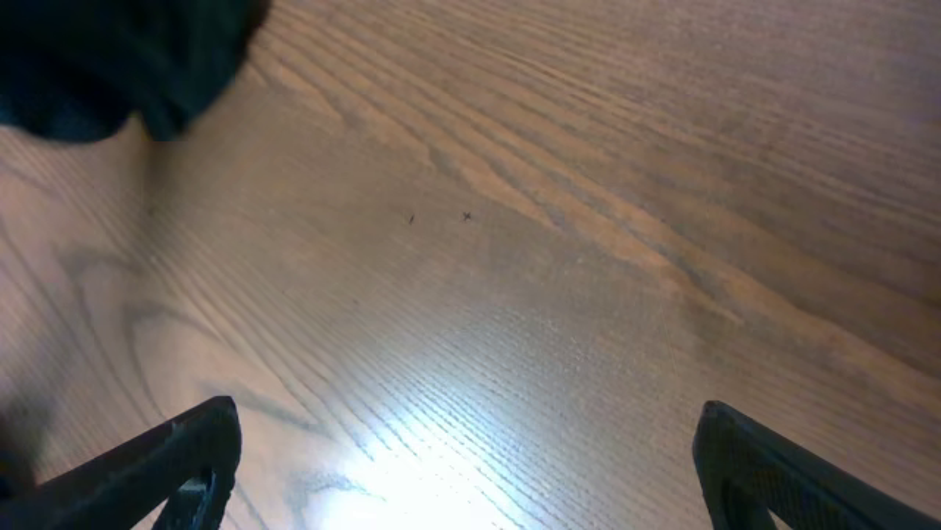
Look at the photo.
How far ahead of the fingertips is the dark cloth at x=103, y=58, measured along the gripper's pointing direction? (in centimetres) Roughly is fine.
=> 33
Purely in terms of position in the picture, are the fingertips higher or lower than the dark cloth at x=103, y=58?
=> lower
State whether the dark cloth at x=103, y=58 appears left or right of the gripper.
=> left
